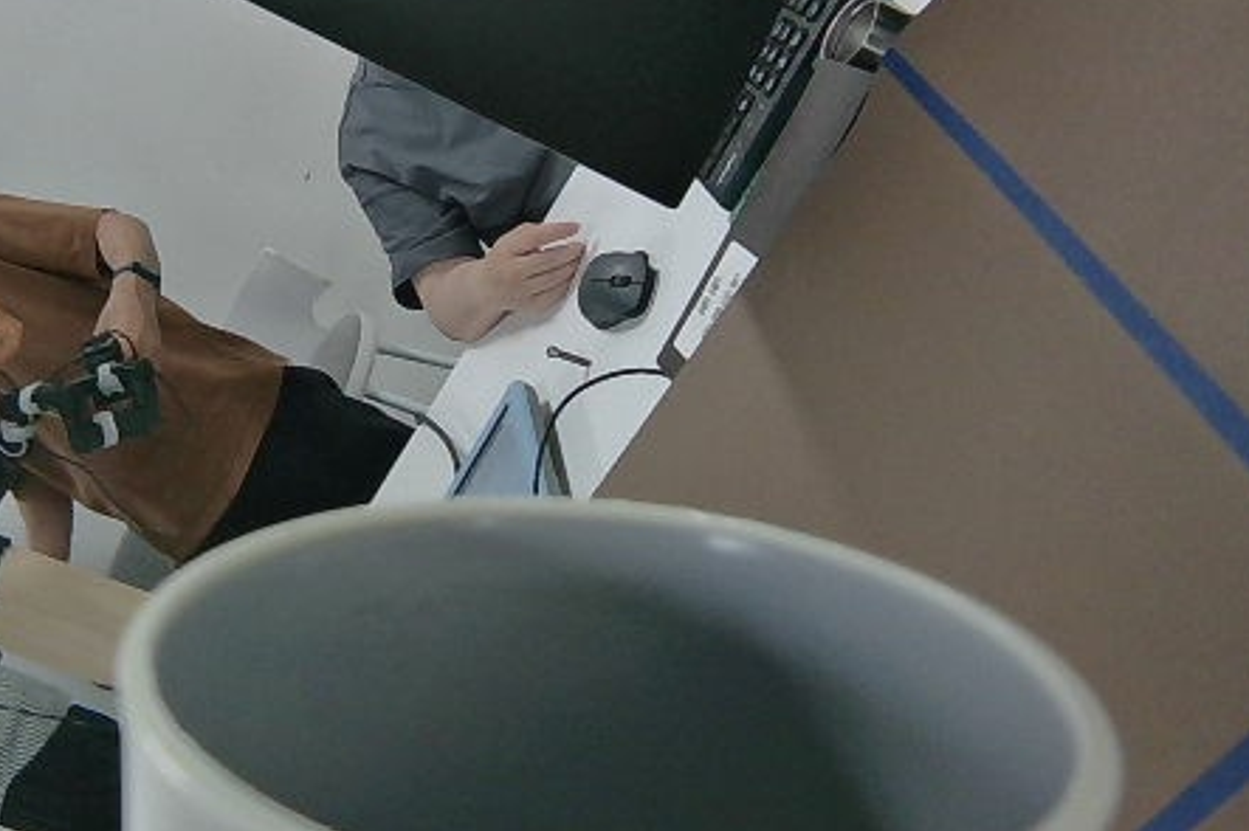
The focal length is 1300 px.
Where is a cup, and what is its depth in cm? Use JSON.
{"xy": [483, 733], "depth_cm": 15.4}
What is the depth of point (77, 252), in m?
2.034
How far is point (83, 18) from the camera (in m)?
2.587
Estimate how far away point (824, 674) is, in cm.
14.5
